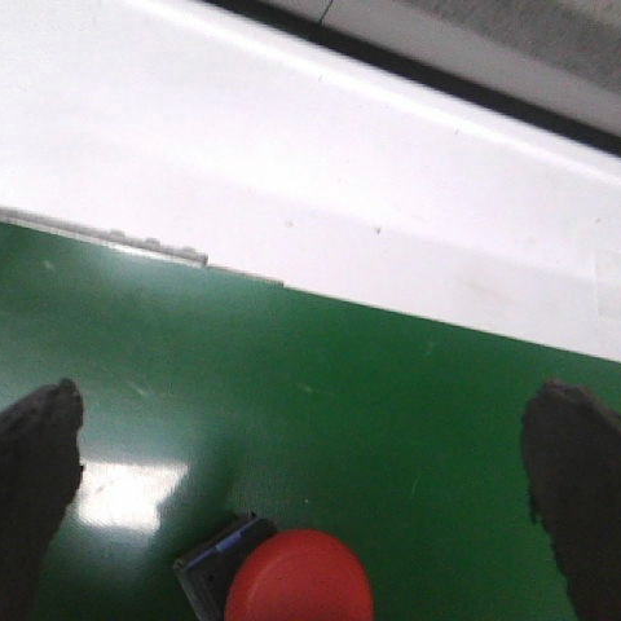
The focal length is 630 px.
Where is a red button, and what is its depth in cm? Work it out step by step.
Pixel: (300, 576)
Edges: (237, 575), (365, 575)
Span in the image = 365 - 237 = 128 px
Actual span ~ 3.4 cm
Distance from the camera = focal length * actual span / span in the image = 630 * 3.4 / 128 = 16.7 cm
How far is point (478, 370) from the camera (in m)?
0.277
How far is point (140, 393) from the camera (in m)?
0.224
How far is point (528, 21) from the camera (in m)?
0.338
